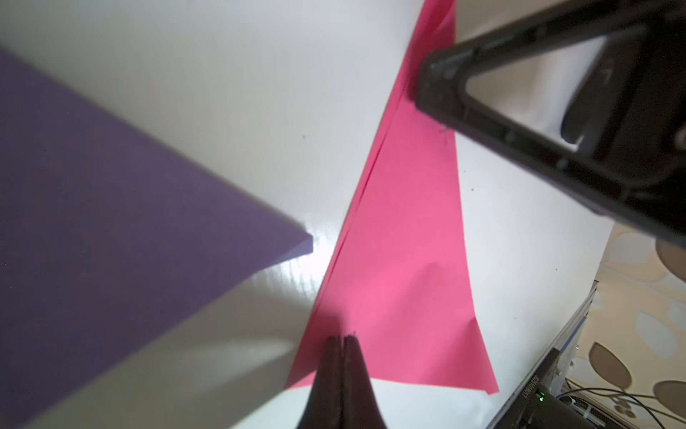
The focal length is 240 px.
Q1. How far is the pink sheet at column 408, row 260 from the purple paper triangle at column 111, row 204 in mm? No need to be exact. Number only.
A1. 99

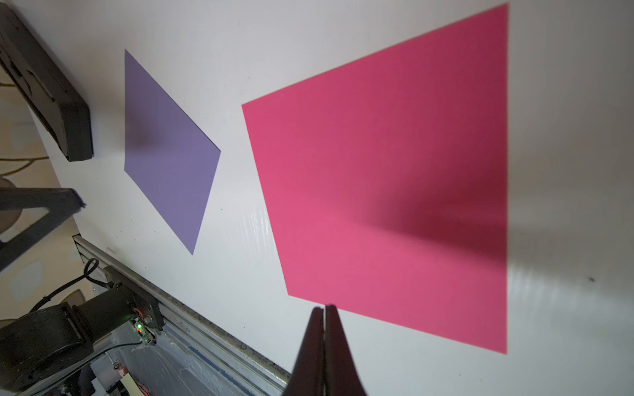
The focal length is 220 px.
Q2. How far is the surface at column 582, row 135 from the pink paper at column 395, row 192 in mm? No need to be exact. Number only.
A2. 69

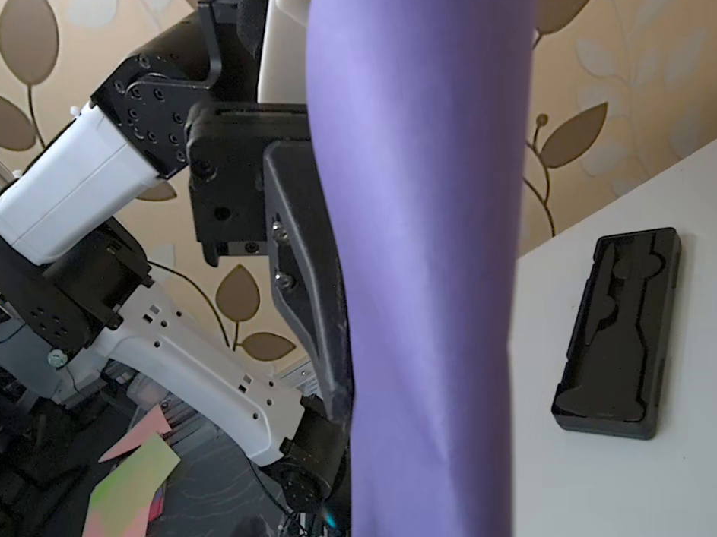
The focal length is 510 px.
Q3. How far is the surface at column 117, row 205 from the surface at column 151, row 4 in mm? No need to be exact. Number only.
A3. 411

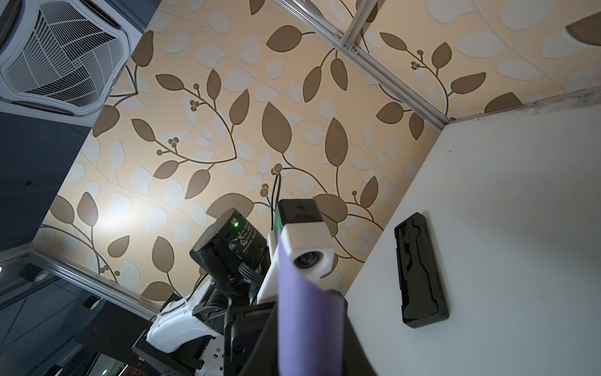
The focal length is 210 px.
Q4. How far is the surface at column 212, row 352 from the surface at column 484, row 236 in mm? No need to be exact. Number only.
A4. 571

